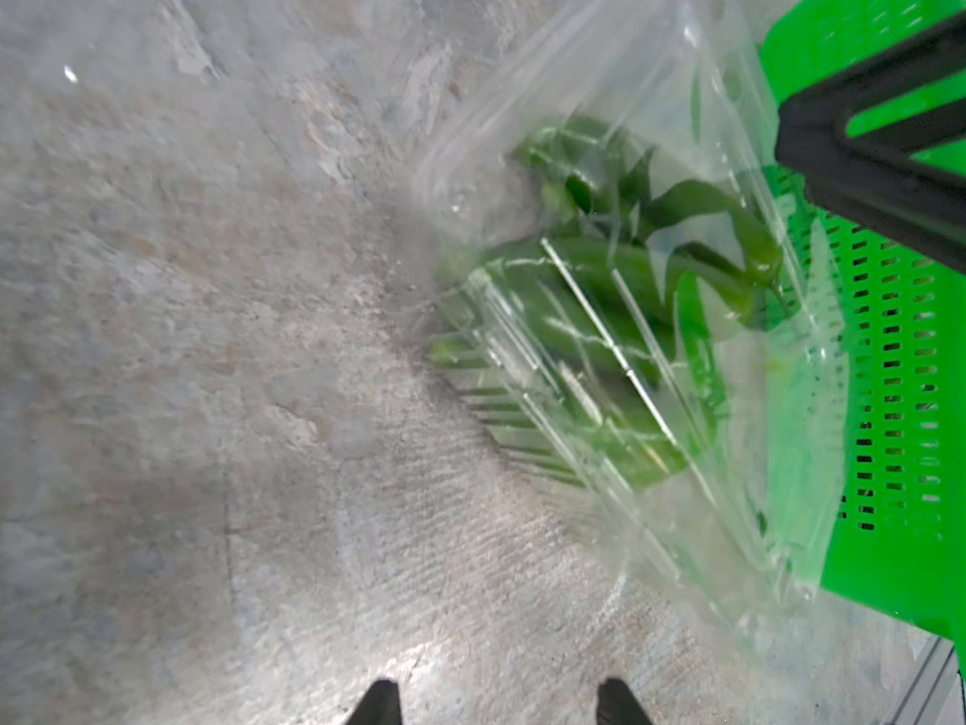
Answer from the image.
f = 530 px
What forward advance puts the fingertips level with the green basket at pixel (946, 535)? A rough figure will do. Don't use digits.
ten centimetres
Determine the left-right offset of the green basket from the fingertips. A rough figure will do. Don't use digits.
right by eighteen centimetres
